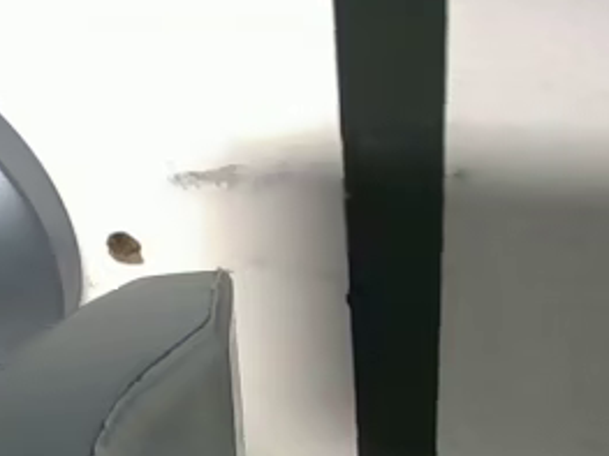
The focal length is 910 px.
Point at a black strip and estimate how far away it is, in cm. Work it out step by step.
Location: (390, 179)
Endpoints: (343, 180), (443, 180)
Size in the image = 443 − 343 = 100 px
True size ≈ 2.0 cm
Depth = focal length × true size ÷ size in the image = 910 × 2.0 ÷ 100 = 18.2 cm
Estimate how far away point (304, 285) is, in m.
0.20
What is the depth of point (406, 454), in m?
0.23
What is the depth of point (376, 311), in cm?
20.3
